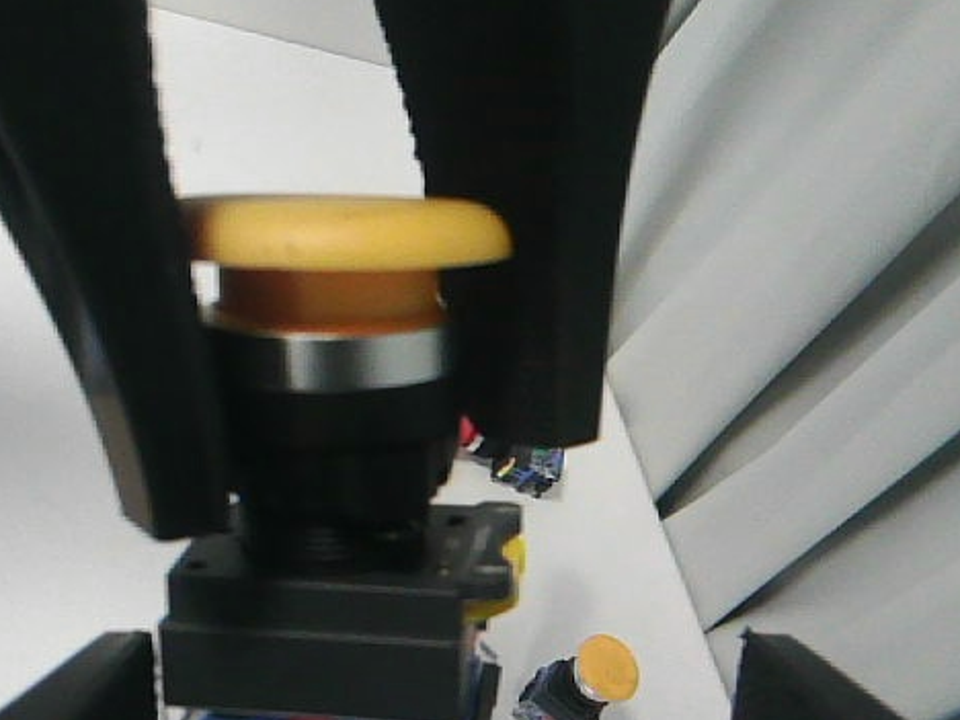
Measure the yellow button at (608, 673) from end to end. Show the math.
True size: about 3.5 cm
Endpoints: (608, 636), (608, 700)
Size in the image = 700 - 636 = 64 px
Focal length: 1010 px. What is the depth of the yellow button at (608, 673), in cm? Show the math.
Depth = focal length * true size / size in the image = 1010 * 3.5 / 64 = 55.2 cm
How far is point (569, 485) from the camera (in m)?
0.73
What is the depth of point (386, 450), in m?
0.10
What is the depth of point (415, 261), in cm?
9.6
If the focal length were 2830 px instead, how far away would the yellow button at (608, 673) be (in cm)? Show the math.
Depth = focal length * true size / size in the image = 2830 * 3.5 / 64 = 154.8 cm
